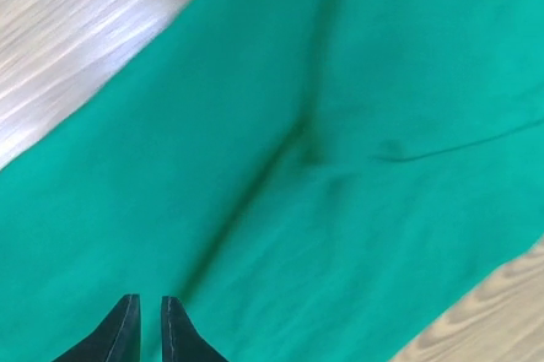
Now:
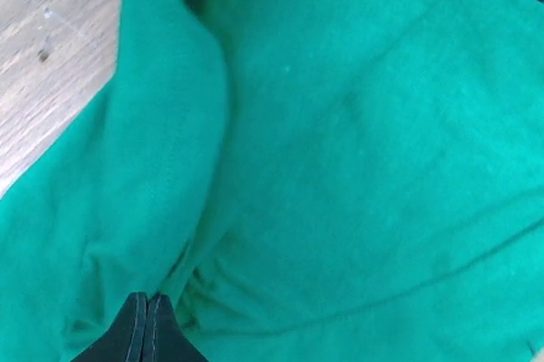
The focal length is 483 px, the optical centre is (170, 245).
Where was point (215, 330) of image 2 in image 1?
[339, 144]
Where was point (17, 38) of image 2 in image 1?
out of view
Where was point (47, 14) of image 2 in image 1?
out of view
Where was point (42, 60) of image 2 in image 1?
out of view
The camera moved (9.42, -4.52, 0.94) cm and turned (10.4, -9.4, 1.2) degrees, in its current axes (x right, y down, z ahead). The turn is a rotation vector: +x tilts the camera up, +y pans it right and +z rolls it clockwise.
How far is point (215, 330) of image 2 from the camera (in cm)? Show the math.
Match in image 1: (339, 144)
Lens distortion: small
With the camera's turn undone = (339, 144) rotated by (-10.4, 9.4, -1.2) degrees = (428, 225)
Parallax in x = 428 - 215 = 213 px
Pixels from centre = 428 - 170 = 258 px
Depth = (focal length * move right - pixels from centre * move ahead) / parallax = (483 * 9.42 - 258 * 0.94) / 213 = (4549.86 - 242.52) / 213 = 4307.34 / 213 = 20.2 cm
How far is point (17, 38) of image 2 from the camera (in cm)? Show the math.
Match in image 1: out of view, so can't triangulate
Depth ≈ 19.0 cm
